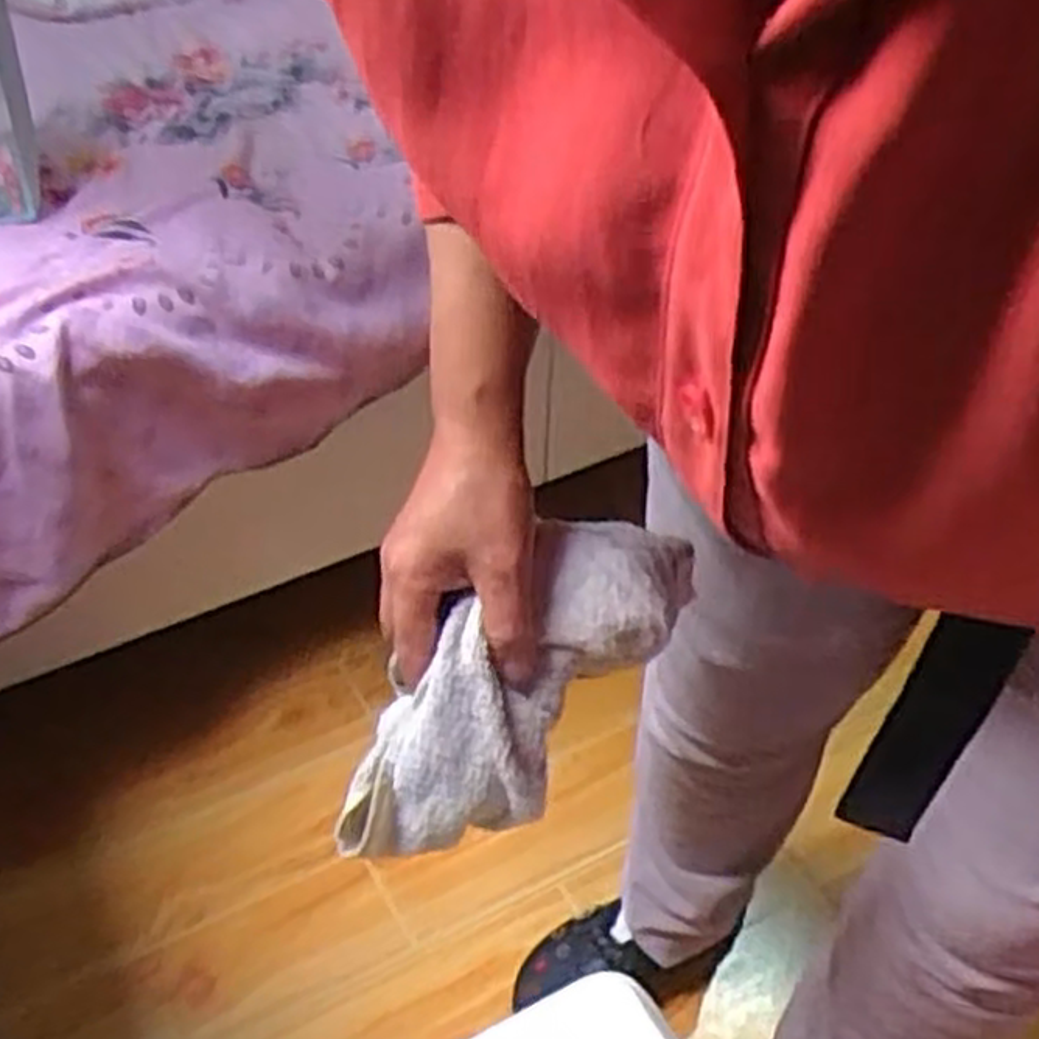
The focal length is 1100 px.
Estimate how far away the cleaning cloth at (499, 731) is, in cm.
53.2
